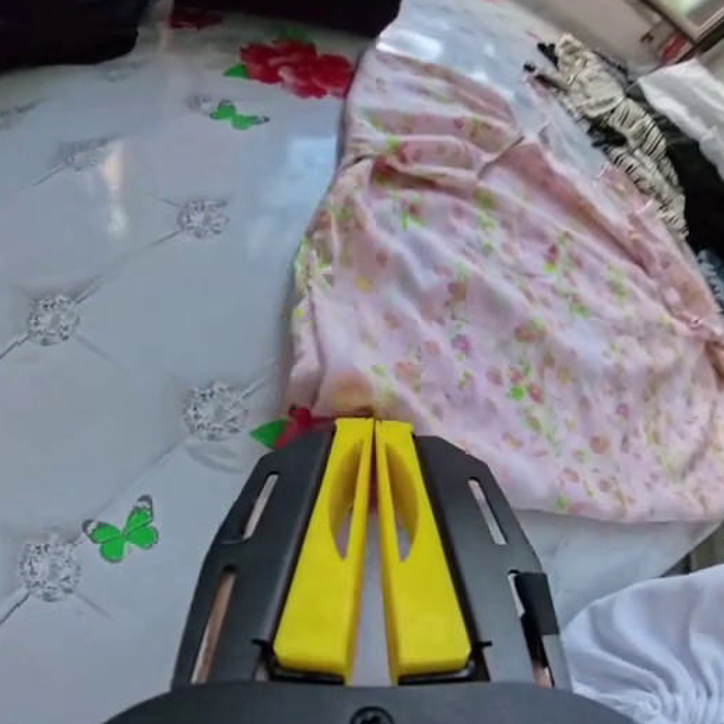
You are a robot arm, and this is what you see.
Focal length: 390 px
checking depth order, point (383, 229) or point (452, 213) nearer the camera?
point (383, 229)
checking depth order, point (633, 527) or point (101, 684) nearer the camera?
point (101, 684)
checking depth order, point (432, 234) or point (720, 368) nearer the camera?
point (432, 234)
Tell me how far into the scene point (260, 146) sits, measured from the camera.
0.358 metres
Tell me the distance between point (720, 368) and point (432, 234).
0.618 metres
